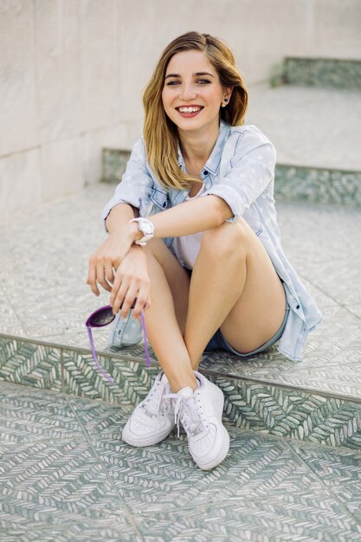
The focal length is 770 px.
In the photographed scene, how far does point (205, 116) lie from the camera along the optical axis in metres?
2.37

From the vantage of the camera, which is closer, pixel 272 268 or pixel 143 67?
pixel 272 268

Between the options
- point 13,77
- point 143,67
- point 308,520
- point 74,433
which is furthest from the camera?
point 143,67

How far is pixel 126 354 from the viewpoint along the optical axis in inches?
102

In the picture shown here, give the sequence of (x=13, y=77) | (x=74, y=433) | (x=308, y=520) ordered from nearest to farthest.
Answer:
1. (x=308, y=520)
2. (x=74, y=433)
3. (x=13, y=77)

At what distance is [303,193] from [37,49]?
166cm

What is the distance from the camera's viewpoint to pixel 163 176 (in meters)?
2.43

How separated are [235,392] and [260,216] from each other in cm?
57

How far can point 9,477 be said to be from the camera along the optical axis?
2.21 metres

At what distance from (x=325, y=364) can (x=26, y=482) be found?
3.35 ft

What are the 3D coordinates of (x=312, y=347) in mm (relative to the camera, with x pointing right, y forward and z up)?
(455, 2650, -263)

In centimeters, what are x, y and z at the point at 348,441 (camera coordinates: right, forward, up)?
(52, 237, -52)

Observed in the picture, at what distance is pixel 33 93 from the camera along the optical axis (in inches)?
164

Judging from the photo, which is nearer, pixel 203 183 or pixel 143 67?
pixel 203 183

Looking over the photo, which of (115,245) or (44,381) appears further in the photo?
(44,381)

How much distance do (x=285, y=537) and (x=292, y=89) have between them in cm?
551

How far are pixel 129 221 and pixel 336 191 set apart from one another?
2.31m

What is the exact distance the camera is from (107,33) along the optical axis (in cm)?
472

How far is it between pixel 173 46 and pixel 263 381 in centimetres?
107

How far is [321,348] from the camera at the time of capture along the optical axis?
104 inches

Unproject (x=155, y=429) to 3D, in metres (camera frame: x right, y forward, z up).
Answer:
(-0.08, 2.35, -0.48)

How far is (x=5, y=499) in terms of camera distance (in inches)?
83.2

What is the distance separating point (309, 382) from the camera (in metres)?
2.41
